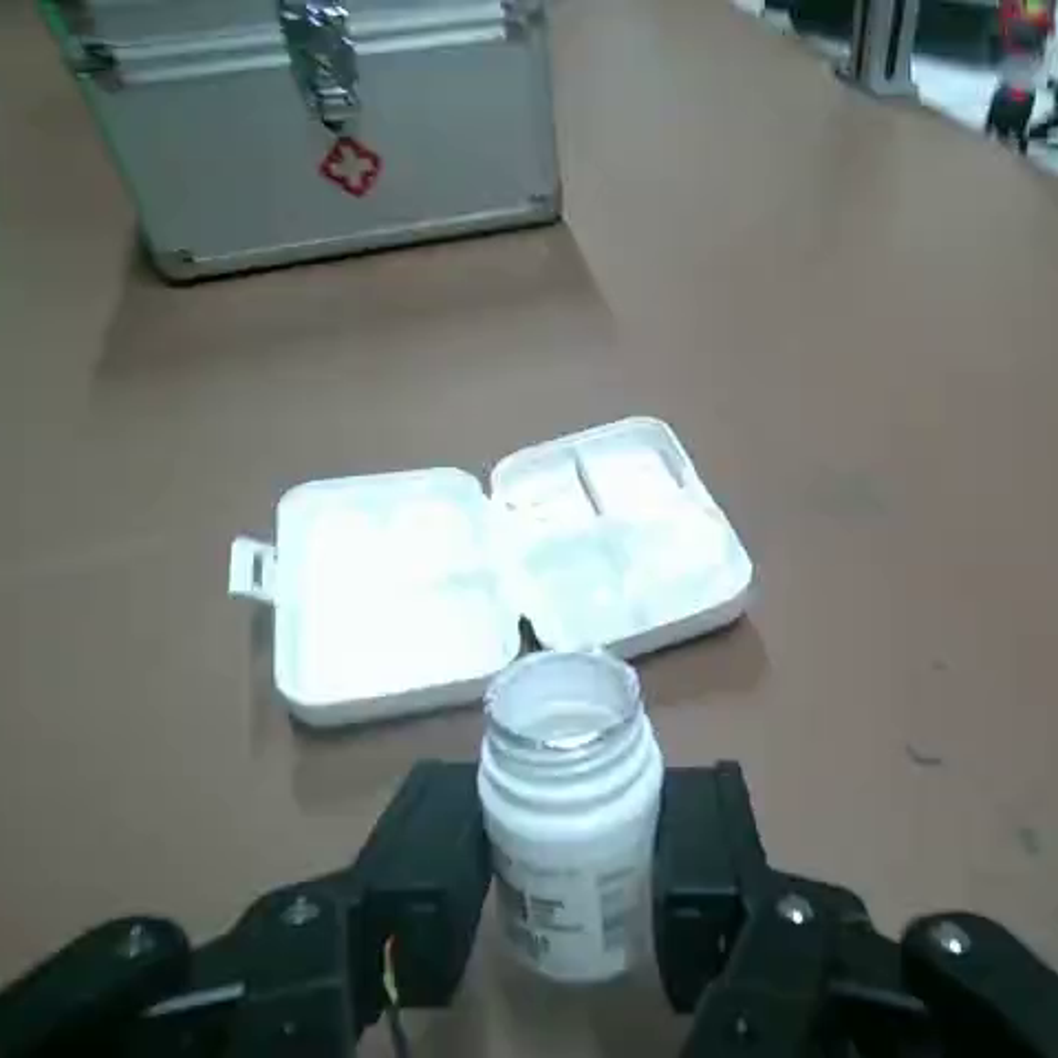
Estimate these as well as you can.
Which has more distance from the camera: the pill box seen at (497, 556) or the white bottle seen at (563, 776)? pill box
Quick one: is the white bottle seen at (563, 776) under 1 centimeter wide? No
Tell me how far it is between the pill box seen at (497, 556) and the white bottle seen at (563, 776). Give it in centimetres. 18.6
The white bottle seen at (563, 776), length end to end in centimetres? 5.5
